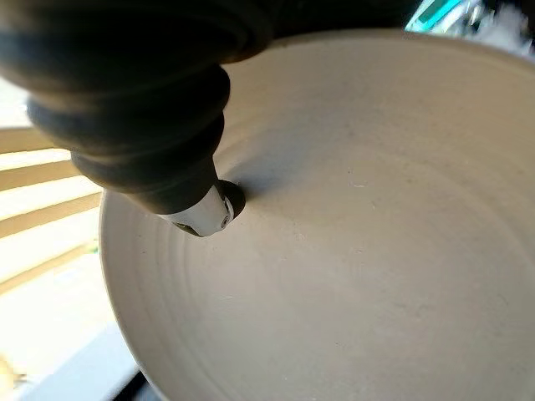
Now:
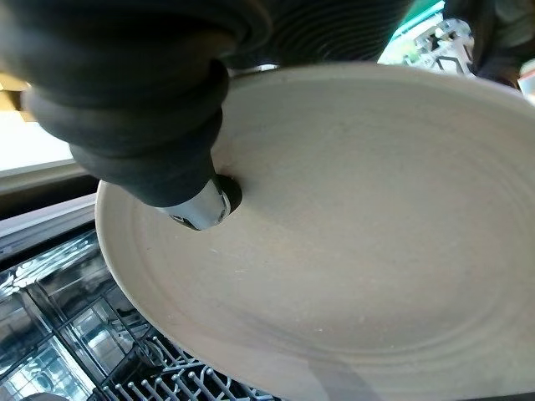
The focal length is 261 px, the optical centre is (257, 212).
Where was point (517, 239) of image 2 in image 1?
out of view
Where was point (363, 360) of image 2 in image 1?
out of view
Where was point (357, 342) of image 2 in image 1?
out of view
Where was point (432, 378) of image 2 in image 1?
out of view
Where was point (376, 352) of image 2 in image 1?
out of view
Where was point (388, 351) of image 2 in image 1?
out of view
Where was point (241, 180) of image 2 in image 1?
moved
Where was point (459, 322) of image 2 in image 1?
out of view
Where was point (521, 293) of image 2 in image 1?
out of view
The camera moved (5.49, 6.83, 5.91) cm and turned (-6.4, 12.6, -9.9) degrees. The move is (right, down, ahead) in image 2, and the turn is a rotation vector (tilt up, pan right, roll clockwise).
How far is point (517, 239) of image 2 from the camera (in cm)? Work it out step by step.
In image 1: out of view, so can't triangulate
Depth by eye ≈ 9.3 cm
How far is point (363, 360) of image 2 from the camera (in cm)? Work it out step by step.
In image 1: out of view, so can't triangulate
Depth by eye ≈ 15.5 cm
